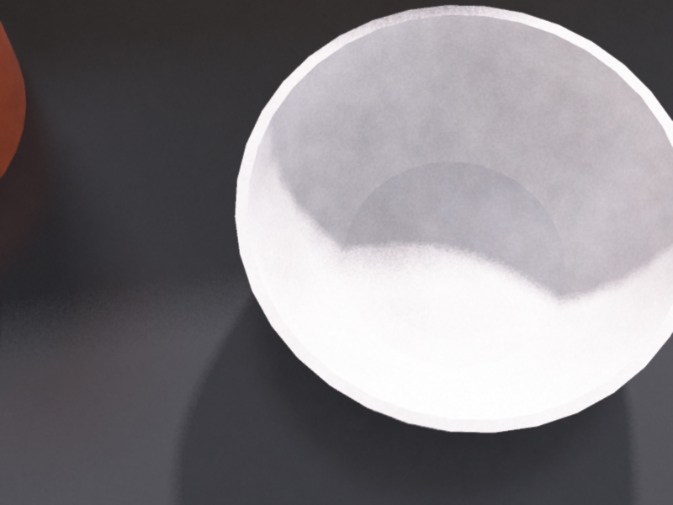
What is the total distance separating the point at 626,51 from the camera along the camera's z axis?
38.3 cm

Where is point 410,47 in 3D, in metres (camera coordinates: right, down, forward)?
(0.020, -0.056, 0.344)

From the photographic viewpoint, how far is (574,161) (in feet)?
1.15

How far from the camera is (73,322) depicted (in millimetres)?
349

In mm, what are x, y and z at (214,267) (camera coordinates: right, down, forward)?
(-34, 4, 356)

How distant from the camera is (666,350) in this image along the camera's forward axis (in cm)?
34.7

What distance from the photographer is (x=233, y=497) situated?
331 millimetres

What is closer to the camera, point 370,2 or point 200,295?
point 200,295

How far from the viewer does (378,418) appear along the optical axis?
1.113 feet

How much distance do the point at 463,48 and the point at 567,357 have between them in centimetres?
8.9

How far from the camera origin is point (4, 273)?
35.4 centimetres

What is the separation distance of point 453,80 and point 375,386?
0.09 meters

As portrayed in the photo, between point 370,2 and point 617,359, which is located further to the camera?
point 370,2

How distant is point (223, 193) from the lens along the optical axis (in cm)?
36.4

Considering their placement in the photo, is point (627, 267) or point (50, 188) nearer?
point (627, 267)

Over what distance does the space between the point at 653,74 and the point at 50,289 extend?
189 millimetres

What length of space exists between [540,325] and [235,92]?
0.11 m
